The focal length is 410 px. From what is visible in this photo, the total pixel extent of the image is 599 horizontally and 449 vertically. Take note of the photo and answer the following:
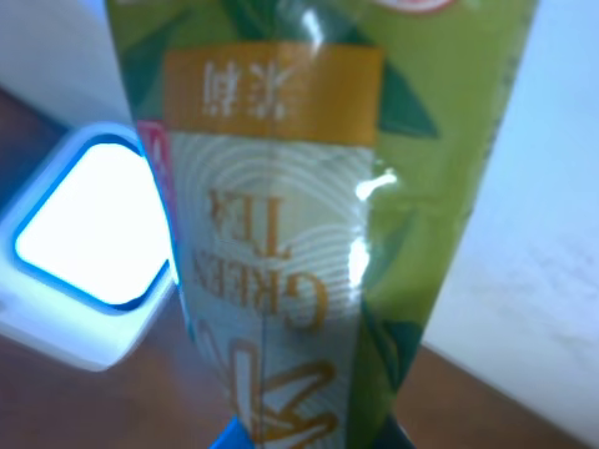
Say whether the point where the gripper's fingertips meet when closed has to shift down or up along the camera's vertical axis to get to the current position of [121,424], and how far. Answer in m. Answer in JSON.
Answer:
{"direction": "down", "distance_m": 0.094}

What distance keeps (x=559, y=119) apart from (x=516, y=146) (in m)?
0.024

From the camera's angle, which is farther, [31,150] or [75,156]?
[31,150]

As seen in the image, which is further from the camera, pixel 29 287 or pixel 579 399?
pixel 579 399

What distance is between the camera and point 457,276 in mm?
314

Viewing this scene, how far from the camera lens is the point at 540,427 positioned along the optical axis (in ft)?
1.684

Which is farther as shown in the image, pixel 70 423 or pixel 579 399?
pixel 579 399

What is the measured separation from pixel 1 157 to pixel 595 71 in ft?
1.118

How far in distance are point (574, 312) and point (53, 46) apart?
1.343ft

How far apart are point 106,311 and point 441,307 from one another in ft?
0.900

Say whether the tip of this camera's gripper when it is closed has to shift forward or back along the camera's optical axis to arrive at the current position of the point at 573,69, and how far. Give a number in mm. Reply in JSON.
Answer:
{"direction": "forward", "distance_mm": 67}

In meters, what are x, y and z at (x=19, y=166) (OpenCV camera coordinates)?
(-0.190, -0.040, 0.279)

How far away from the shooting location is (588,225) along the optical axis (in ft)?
0.752

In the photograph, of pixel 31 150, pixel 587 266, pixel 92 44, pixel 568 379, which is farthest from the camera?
pixel 568 379

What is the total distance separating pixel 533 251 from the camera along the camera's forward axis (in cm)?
26.3

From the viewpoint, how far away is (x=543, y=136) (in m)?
0.192

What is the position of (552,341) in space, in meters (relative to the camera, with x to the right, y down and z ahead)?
(0.226, 0.104, 0.352)

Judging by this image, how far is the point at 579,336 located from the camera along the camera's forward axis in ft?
1.083

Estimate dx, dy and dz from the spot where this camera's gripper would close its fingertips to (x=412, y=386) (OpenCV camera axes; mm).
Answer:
(113, 132, 317)

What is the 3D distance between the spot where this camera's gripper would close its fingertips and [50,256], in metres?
0.177

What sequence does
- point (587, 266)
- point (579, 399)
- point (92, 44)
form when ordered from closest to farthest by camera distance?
point (92, 44) < point (587, 266) < point (579, 399)

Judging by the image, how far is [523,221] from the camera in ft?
0.798

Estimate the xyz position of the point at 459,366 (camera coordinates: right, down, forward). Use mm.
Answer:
(186, 164, 462)

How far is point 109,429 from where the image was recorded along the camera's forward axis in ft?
0.843

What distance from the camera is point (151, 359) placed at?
0.933 ft

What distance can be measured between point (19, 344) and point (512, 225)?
0.310m

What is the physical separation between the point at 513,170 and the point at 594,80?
0.200 feet
